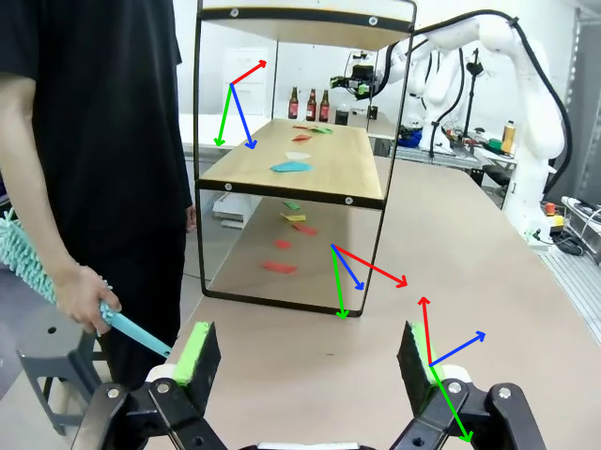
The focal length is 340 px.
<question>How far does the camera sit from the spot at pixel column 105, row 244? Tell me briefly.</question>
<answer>Maybe 52.9cm.</answer>
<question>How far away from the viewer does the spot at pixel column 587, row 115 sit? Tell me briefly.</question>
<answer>About 256.1cm from the camera.</answer>
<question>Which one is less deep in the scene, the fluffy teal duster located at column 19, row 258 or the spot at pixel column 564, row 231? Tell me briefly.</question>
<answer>That's the fluffy teal duster located at column 19, row 258.</answer>
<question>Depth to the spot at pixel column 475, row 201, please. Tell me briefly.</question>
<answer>Approximately 83.4cm.</answer>
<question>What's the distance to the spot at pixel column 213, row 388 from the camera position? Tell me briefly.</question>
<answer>I'd say 30.5cm.</answer>
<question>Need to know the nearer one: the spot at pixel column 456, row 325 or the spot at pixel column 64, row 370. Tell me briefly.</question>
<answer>The spot at pixel column 456, row 325, I think.</answer>
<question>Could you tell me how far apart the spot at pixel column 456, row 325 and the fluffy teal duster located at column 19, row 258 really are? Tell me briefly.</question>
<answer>Roughly 67.9cm in a straight line.</answer>
